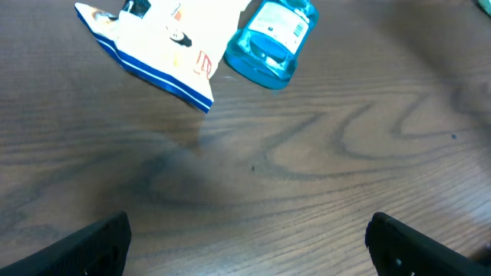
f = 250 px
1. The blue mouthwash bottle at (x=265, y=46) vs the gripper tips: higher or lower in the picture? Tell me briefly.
The blue mouthwash bottle at (x=265, y=46) is higher in the picture.
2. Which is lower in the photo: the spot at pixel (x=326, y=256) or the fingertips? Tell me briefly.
The spot at pixel (x=326, y=256) is lower in the photo.
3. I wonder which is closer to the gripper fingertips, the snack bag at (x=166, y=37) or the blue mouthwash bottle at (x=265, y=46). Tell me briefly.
That's the snack bag.
